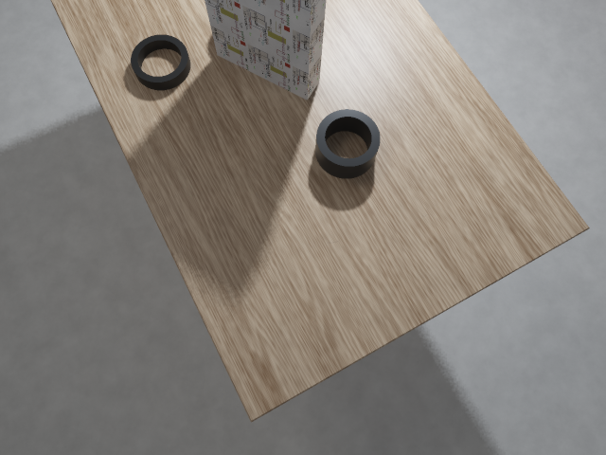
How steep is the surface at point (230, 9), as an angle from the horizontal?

90 degrees

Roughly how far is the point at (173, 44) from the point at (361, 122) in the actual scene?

366 mm

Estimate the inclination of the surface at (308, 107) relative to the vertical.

90 degrees

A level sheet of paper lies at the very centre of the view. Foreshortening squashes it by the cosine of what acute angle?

18 degrees

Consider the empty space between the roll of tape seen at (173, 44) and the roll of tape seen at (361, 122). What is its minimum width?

263 mm

